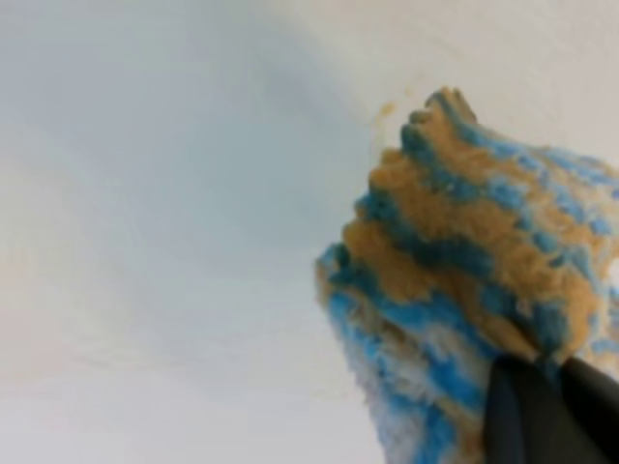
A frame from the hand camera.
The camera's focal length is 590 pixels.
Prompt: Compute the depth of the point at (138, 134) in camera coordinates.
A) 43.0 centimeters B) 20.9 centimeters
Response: B)

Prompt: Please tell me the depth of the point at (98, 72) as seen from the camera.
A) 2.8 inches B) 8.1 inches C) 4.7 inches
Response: B)

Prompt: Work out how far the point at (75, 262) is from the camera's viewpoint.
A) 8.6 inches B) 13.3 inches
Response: A)

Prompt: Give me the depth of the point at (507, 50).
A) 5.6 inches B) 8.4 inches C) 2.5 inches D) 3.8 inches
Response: B)

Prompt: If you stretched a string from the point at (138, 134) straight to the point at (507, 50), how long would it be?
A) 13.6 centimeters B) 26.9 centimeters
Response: A)

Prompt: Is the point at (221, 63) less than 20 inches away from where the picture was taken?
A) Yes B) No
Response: A)

